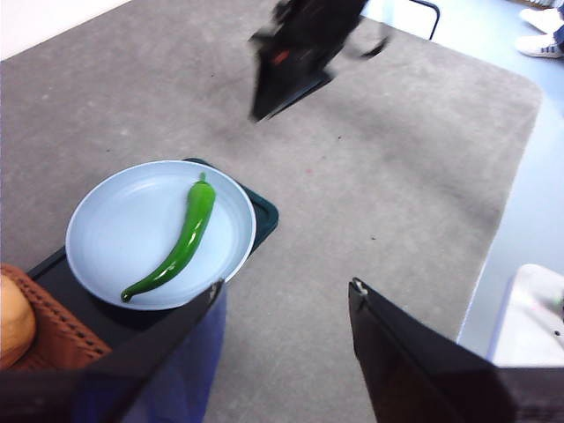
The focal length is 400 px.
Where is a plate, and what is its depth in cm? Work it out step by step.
Location: (124, 228)
Edge pixels: (76, 277), (242, 189)
Span in the image = √((242 - 76)² + (277 - 189)²) = 188 px
Actual span ≈ 20.3 cm
Depth = focal length × actual span / span in the image = 400 × 20.3 / 188 = 43.2 cm
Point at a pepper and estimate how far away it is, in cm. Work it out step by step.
Location: (200, 194)
Edge pixels: (146, 291), (213, 189)
Span in the image = √((213 - 146)² + (291 - 189)²) = 122 px
Actual span ≈ 14.3 cm
Depth = focal length × actual span / span in the image = 400 × 14.3 / 122 = 46.9 cm
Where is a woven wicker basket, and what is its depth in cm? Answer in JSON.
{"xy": [65, 344], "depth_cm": 34.3}
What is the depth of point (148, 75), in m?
0.656
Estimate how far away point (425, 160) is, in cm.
59.2
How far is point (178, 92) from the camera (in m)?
0.637
